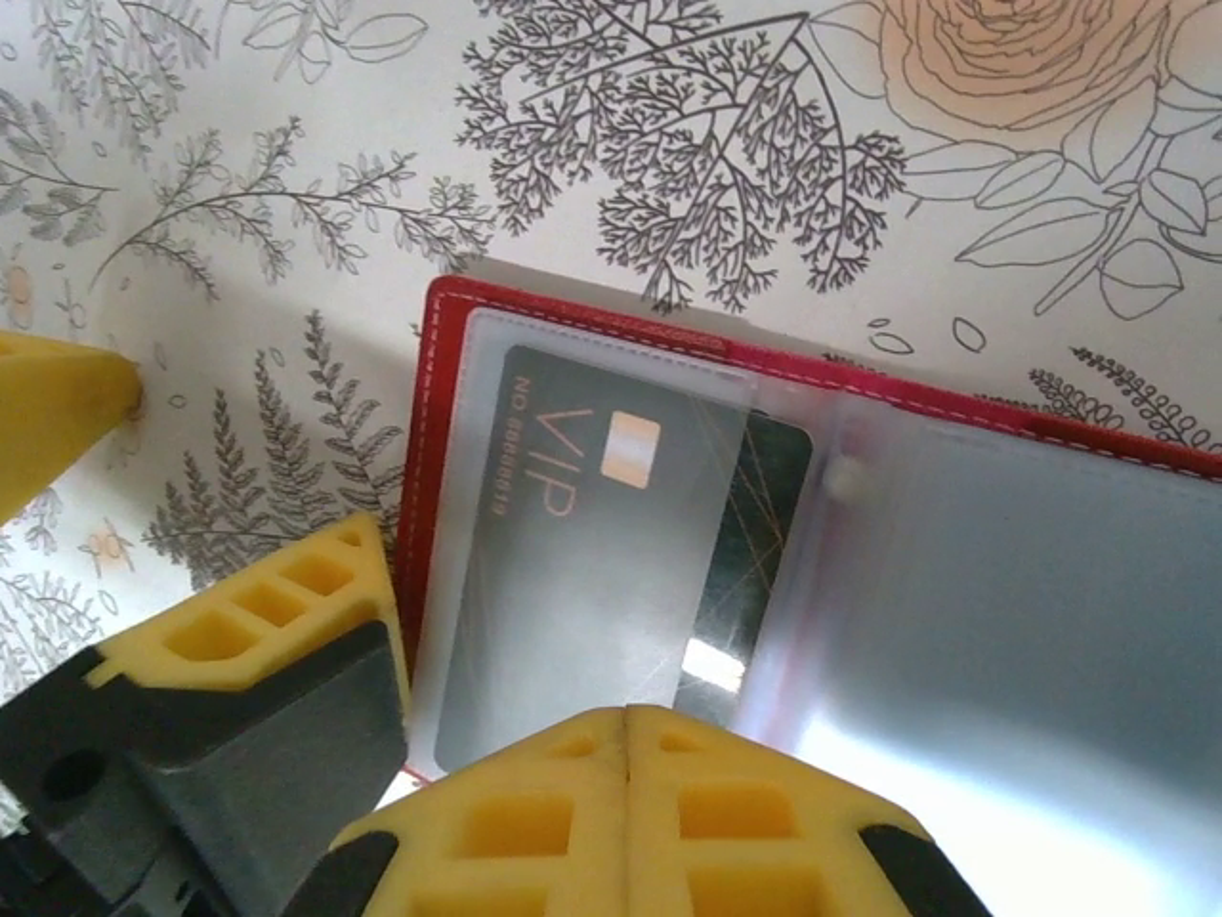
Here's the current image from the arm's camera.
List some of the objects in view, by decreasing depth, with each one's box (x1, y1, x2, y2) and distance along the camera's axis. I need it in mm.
- red card holder: [395, 275, 1222, 655]; 137 mm
- gray VIP card: [433, 346, 747, 772]; 125 mm

